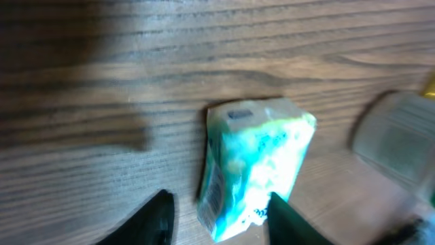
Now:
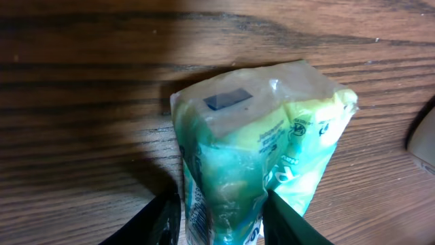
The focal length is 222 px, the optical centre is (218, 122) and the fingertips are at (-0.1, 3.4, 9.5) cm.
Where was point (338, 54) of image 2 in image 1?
[302, 88]
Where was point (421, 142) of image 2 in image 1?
[359, 142]
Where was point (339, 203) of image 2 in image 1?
[310, 193]
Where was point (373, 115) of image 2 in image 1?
[325, 124]
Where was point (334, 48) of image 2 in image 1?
[299, 85]
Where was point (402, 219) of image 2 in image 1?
[356, 206]
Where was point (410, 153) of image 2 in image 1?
[354, 151]
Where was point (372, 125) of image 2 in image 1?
[326, 131]
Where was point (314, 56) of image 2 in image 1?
[288, 90]
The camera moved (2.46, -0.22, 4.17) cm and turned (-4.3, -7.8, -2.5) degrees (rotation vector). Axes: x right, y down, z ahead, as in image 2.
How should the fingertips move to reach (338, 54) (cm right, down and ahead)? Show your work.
In image 1: (302, 88)
Lens distortion: small
Without the rotation = (302, 88) rotated by (4.3, 7.8, 2.5) degrees = (342, 73)
Disparity in y = 73 - 54 = 19 px
Pixels from centre = 73 - 122 = -49 px
Depth = (focal length * move down - pixels from centre * move ahead) / disparity = (222 * (-0.22) - (-49) * 4.17) / 19 = (-48.84 - (-204.33)) / 19 = 155.49 / 19 = 8.2 cm
Right of the camera = (x - centre x) * depth / focal length = (338 - 218) * 8.2 / 222 = 4.4 cm
Down from the camera = (y - centre y) * depth / focal length = (54 - 122) * 8.2 / 222 = -2.5 cm
Offset = (right, down, depth) - fingertips = (4.4, -2.5, 8.2) - (-0.1, 3.4, 9.5) = (4.5, -5.9, -1.3) cm
Would closing now pinch that exact spot? no
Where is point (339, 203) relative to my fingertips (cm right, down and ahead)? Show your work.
In image 1: (310, 193)
Lens distortion: small
Without the rotation = (310, 193) rotated by (4.3, 7.8, 2.5) degrees = (342, 184)
Disparity in y = 184 - 203 = -19 px
Pixels from centre = 184 - 122 = 62 px
Depth = (focal length * move down - pixels from centre * move ahead) / disparity = (222 * (-0.22) - 62 * 4.17) / (-19) = (-48.84 - 258.54) / (-19) = -307.38 / (-19) = 16.2 cm
Right of the camera: about 9.0 cm
Down from the camera: about 5.9 cm
Offset = (right, down, depth) - fingertips = (9.0, 5.9, 16.2) - (-0.1, 3.4, 9.5) = (9.1, 2.5, 6.7) cm
Would closing now pinch that exact spot? no
